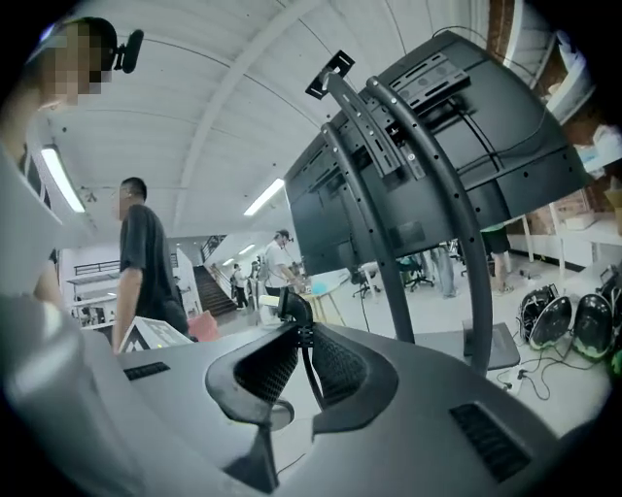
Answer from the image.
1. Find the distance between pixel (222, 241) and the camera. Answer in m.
I'd say 4.87 m.
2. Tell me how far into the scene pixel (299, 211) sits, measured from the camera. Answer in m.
0.80 m from the camera.
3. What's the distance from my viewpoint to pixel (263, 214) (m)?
The depth is 3.67 m.
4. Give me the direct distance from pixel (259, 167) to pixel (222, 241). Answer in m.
The distance is about 3.66 m.
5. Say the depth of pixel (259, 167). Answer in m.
Around 2.23 m.
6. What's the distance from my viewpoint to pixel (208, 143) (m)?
Looks like 1.42 m.
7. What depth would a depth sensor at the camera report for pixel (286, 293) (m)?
I'd estimate 0.11 m.
